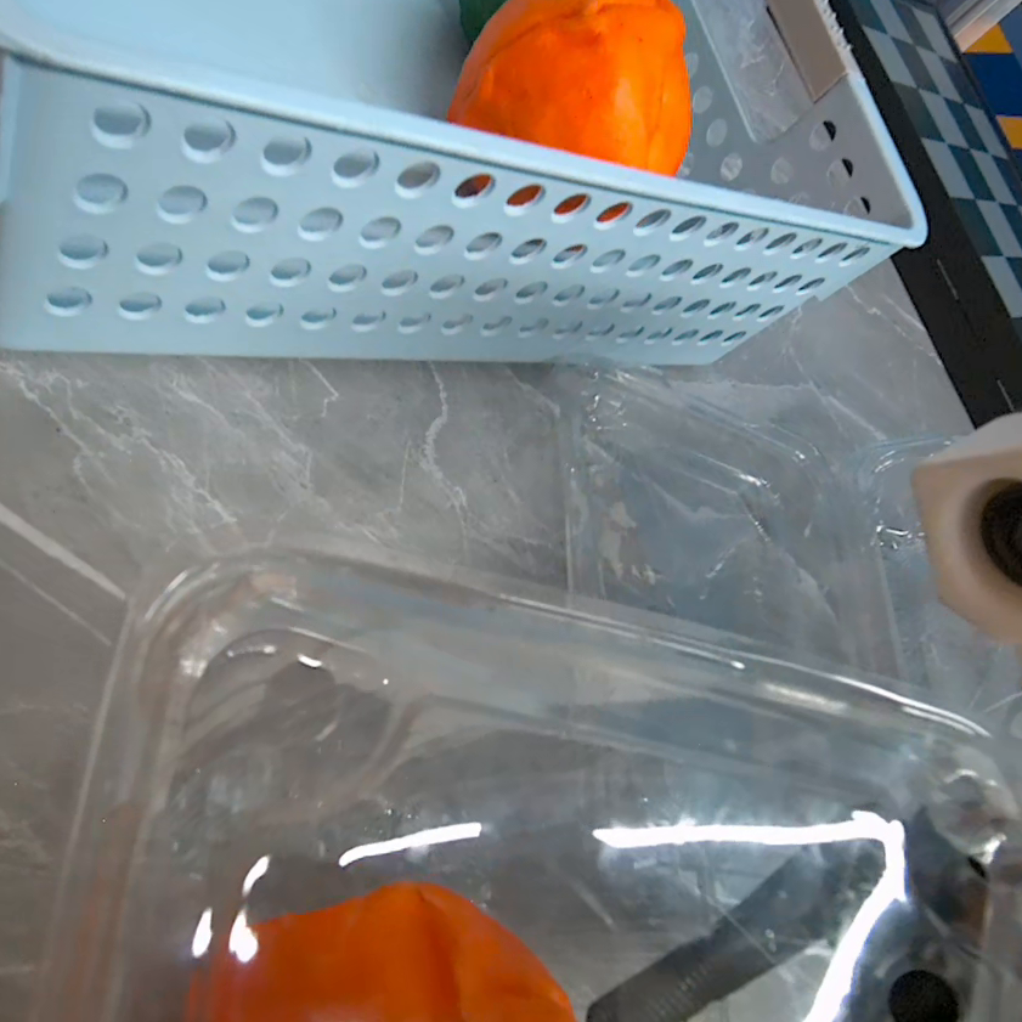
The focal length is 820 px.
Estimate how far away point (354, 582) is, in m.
0.208
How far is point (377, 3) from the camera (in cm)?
28.6
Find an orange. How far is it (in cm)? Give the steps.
Location: (576, 63)
Endpoints: (478, 36), (689, 88)
Apparent size = √((689 − 478)² + (88 − 36)²) = 217 px
Real size ≈ 6.5 cm
Depth = focal length × real size ÷ apparent size = 820 × 6.5 ÷ 217 = 24.6 cm
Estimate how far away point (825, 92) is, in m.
0.291
